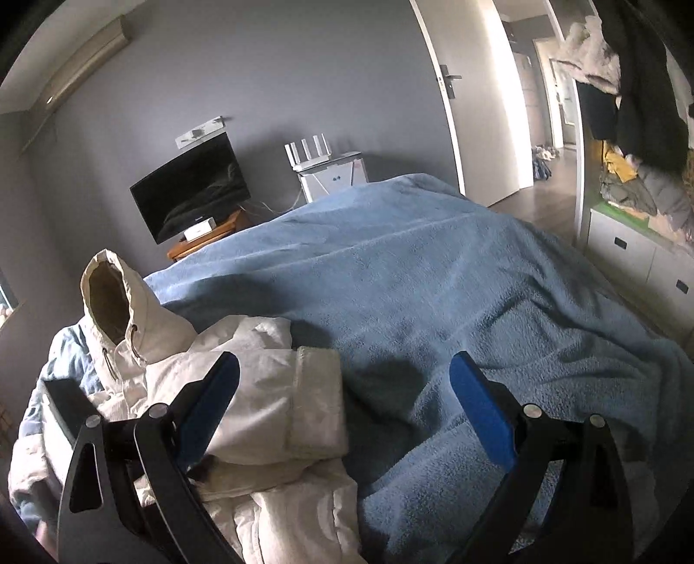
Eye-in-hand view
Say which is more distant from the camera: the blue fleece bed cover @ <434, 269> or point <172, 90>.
point <172, 90>
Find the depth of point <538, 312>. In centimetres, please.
21.4 centimetres
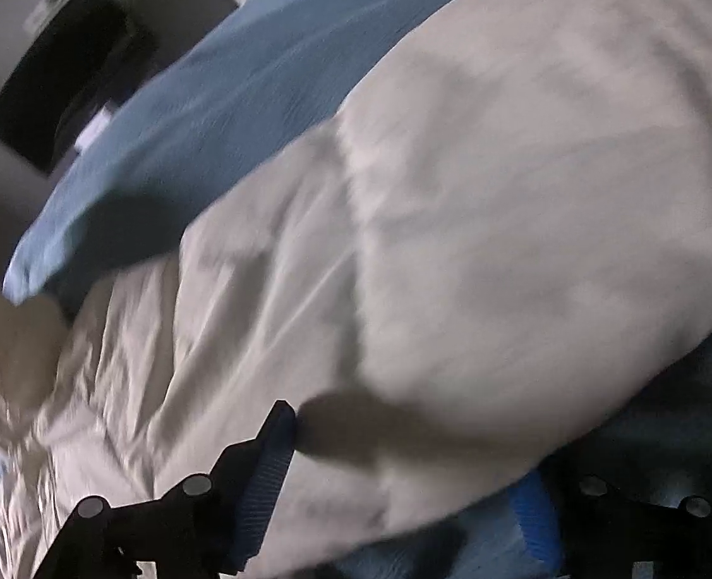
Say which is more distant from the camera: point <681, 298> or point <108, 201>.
point <108, 201>
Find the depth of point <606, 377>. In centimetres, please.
7.2 centimetres
